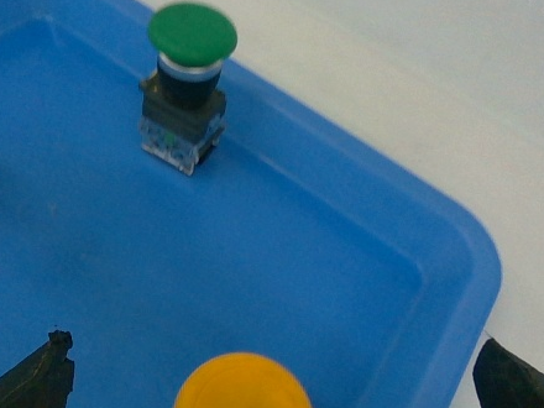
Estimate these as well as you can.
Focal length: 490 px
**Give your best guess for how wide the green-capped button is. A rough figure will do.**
~4 centimeters

